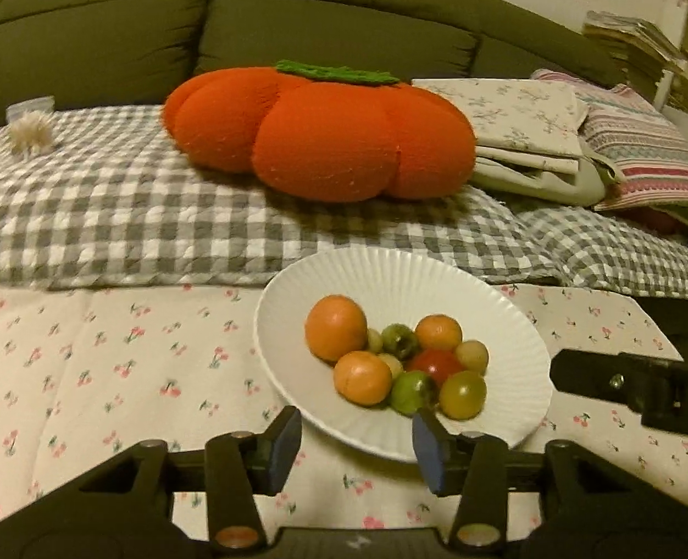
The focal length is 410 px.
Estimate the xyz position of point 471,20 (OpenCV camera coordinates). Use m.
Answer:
(0.276, -0.591, 0.755)

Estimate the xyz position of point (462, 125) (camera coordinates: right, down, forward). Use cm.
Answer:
(12.3, -16.6, 40.1)

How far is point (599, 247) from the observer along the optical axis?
0.469 meters

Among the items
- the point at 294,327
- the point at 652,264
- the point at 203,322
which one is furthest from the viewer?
the point at 652,264

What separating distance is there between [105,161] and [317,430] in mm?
348

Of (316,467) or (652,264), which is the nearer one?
(316,467)

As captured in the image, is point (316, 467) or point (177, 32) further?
point (177, 32)

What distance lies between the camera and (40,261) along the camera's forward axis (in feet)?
0.943

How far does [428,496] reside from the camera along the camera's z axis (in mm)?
207

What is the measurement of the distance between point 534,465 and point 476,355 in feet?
0.606

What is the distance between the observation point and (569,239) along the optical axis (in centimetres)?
48.9

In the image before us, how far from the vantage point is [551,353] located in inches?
13.37

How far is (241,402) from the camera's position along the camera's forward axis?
0.795 feet

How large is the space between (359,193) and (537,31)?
2.791 ft

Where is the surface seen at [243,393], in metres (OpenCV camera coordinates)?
(-0.064, 0.072, 0.248)

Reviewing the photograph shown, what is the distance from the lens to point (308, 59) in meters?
0.732

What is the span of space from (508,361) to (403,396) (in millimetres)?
101

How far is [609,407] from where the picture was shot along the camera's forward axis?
11.17 inches

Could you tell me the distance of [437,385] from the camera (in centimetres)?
23.8

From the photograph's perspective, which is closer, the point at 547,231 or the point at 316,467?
the point at 316,467

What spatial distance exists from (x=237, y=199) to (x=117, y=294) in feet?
0.446

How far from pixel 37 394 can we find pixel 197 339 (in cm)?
12.9

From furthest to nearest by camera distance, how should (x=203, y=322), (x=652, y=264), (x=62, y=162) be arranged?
(x=652, y=264)
(x=62, y=162)
(x=203, y=322)
